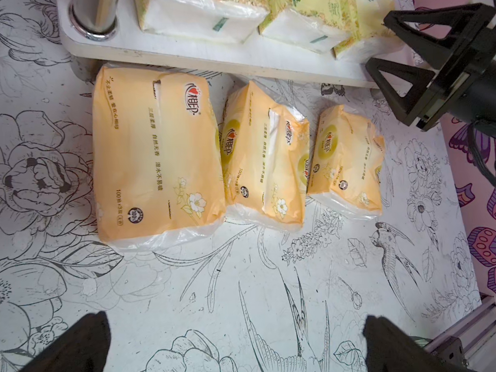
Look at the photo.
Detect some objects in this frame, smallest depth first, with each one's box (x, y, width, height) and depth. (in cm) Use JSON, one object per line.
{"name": "yellow tissue pack", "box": [93, 66, 133, 185], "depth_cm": 21.6}
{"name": "yellow tissue pack", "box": [221, 81, 88, 150], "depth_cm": 28.5}
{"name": "yellow tissue pack", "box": [308, 105, 77, 114], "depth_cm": 33.7}

